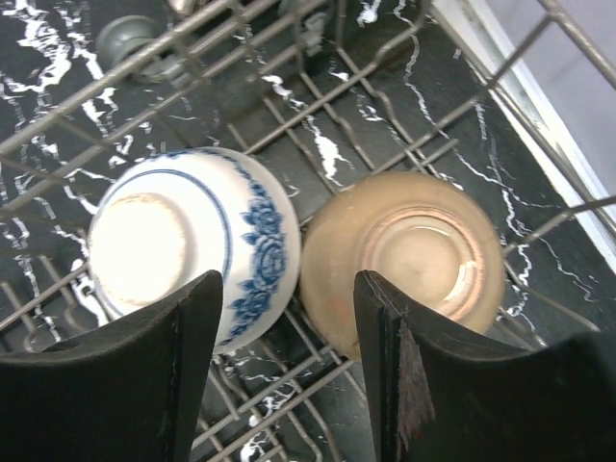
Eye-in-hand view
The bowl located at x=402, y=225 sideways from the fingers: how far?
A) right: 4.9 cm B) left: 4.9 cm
A)

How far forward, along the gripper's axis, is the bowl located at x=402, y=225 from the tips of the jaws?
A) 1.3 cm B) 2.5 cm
B)

